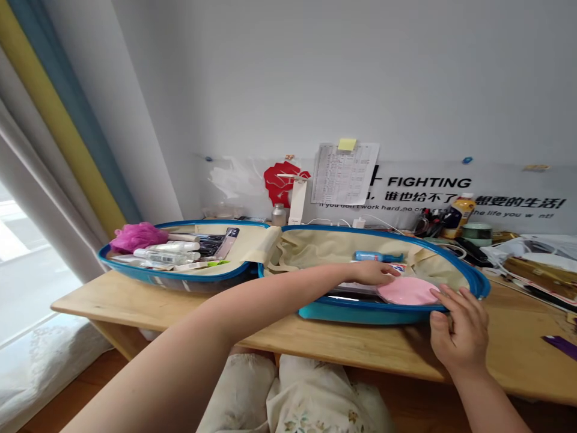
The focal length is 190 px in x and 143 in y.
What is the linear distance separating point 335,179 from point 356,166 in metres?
0.10

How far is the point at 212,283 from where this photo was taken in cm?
37.6

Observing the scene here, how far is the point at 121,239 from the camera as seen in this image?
19.02 inches

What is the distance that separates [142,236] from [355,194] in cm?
74.8

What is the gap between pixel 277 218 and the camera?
32.33 inches

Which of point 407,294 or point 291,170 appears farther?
point 291,170

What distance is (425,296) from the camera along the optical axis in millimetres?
334

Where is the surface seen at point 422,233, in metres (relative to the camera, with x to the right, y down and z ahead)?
(0.523, 0.088, 0.748)

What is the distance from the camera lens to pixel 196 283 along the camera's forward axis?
0.37m

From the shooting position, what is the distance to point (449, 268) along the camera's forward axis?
432 mm

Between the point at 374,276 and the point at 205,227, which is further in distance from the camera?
the point at 205,227

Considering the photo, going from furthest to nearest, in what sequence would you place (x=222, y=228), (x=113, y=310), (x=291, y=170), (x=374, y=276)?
1. (x=291, y=170)
2. (x=222, y=228)
3. (x=113, y=310)
4. (x=374, y=276)

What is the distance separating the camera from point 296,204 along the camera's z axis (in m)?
0.80

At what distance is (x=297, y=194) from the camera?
78.1cm

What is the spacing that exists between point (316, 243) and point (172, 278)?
391mm

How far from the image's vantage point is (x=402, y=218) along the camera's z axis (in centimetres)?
80.3

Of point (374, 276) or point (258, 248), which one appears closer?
point (374, 276)

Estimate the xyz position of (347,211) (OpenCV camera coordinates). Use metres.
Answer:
(0.261, -0.027, 0.843)

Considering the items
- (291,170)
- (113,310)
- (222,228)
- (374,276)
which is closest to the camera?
(374,276)

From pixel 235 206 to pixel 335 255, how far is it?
0.56 meters

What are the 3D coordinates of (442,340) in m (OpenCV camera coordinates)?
(0.215, 0.229, 0.262)

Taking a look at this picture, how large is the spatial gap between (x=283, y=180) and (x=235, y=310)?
687mm

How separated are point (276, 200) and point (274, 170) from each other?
169 millimetres
